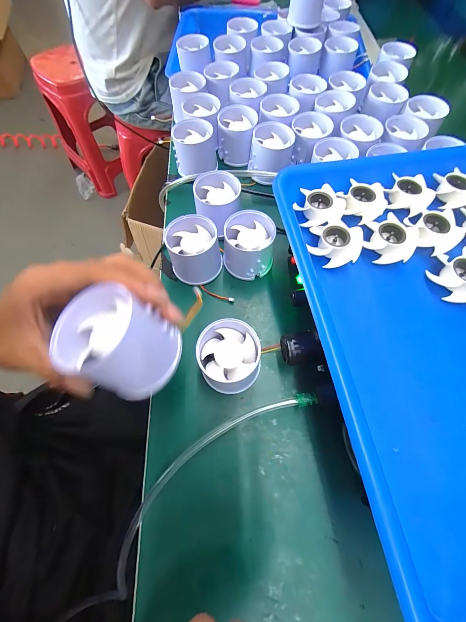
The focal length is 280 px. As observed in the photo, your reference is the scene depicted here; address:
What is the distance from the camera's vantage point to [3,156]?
155.4cm

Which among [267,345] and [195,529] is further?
[267,345]

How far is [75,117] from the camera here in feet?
3.523

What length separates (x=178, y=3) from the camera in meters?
0.551

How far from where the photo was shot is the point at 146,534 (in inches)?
8.60

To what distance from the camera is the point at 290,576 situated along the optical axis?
20.7cm

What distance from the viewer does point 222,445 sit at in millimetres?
243

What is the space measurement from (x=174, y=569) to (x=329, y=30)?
707mm

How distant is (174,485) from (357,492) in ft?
0.472

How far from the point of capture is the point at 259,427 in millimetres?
246

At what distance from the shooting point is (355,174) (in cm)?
25.5

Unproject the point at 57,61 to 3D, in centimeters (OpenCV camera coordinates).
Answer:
(-65.1, -93.1, 99.7)

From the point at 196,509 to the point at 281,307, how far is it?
0.188m

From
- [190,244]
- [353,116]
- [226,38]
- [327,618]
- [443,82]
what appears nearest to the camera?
[327,618]

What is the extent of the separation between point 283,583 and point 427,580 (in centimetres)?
10.3

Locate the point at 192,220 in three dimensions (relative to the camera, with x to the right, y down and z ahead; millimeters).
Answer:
(-40, -94, 282)

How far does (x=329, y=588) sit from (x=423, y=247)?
0.267m

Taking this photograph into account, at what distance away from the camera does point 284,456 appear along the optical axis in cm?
23.7

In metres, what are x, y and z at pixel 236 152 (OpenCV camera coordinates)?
(0.006, -0.213, 0.356)

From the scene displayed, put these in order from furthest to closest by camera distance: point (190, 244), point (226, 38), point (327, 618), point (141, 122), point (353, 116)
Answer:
point (141, 122)
point (226, 38)
point (353, 116)
point (190, 244)
point (327, 618)

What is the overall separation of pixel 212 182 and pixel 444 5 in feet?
3.090
